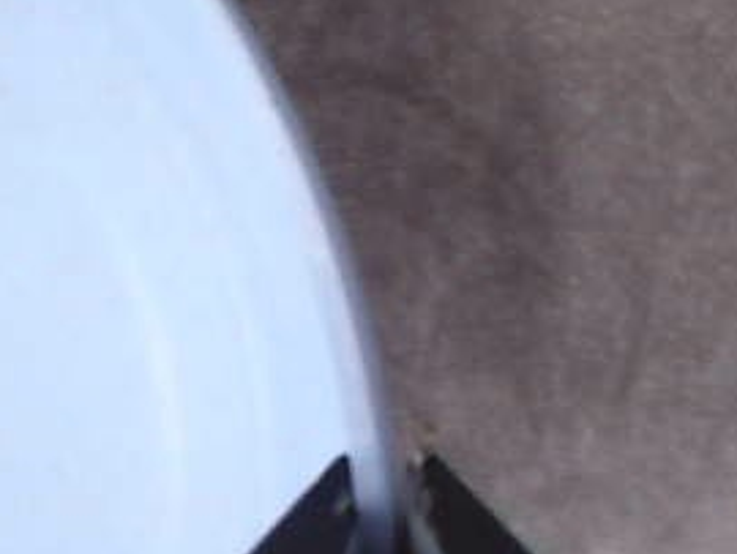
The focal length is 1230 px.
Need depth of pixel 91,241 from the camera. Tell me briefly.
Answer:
Seen from the camera, pixel 91,241 lies at a depth of 6.5 inches.
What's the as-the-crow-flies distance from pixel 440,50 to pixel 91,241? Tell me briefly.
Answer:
The estimated distance from pixel 91,241 to pixel 440,50 is 4.6 inches.
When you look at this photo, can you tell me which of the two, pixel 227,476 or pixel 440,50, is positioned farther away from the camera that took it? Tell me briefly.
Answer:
Out of pixel 227,476 and pixel 440,50, the one further from the camera is pixel 440,50.
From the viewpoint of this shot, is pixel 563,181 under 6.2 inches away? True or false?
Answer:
False
